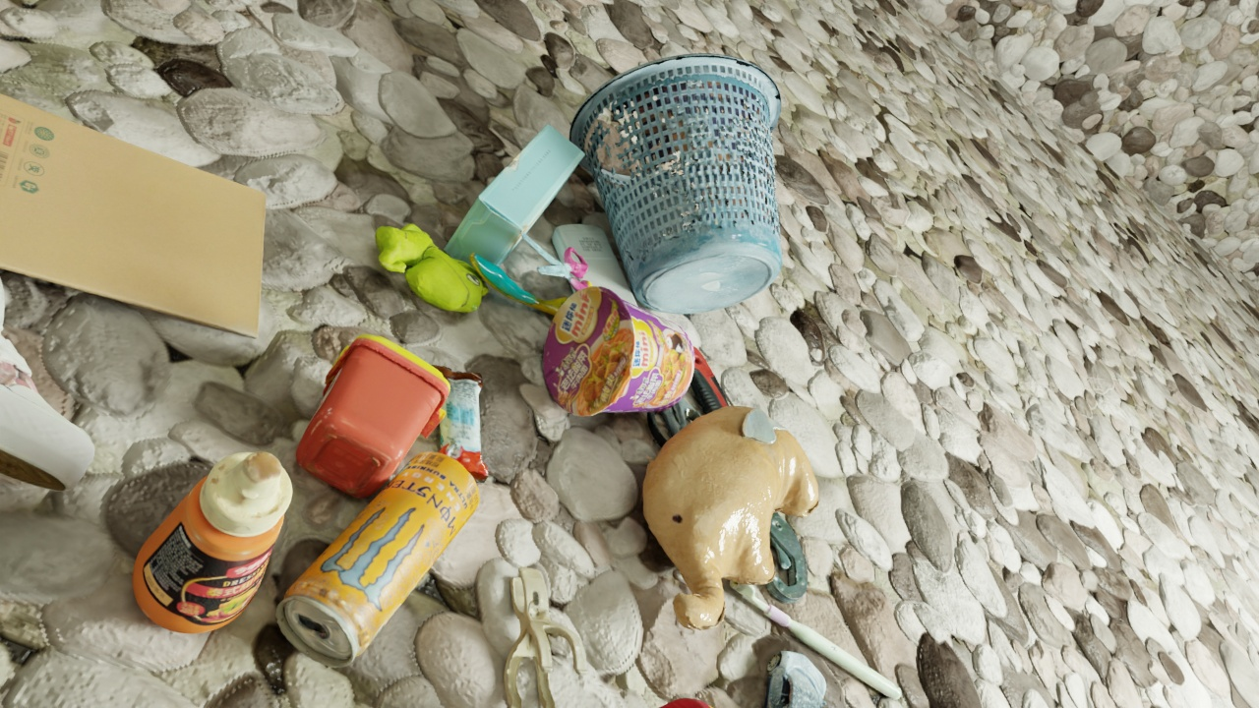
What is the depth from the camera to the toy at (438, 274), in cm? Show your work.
Opposite edges: (376, 230), (477, 308)
True size parallel to the image plane ~ 10.9 cm
Apparent size = sqrt((477 - 376)**2 + (308 - 230)**2) = 128 px
Focal length ~ 900 px
Distance = focal length * true size / apparent size = 900 * 10.9 / 128 = 76.6 cm
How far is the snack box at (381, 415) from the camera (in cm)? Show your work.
Opposite edges: (411, 352), (329, 485)
True size parallel to the image plane ~ 10.6 cm
Apparent size = sqrt((411 - 329)**2 + (485 - 352)**2) = 156 px
Distance = focal length * true size / apparent size = 900 * 10.6 / 156 = 61.2 cm
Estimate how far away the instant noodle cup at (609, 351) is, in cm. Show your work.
Opposite edges: (542, 353), (695, 353)
True size parallel to the image plane ~ 13.3 cm
Apparent size = 695 - 542 = 153 px
Distance = focal length * true size / apparent size = 900 * 13.3 / 153 = 78.2 cm
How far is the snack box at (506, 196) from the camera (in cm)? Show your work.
Opposite edges: (563, 135), (463, 261)
True size parallel to the image plane ~ 15.2 cm
Apparent size = sqrt((563 - 463)**2 + (261 - 135)**2) = 161 px
Distance = focal length * true size / apparent size = 900 * 15.2 / 161 = 85.0 cm
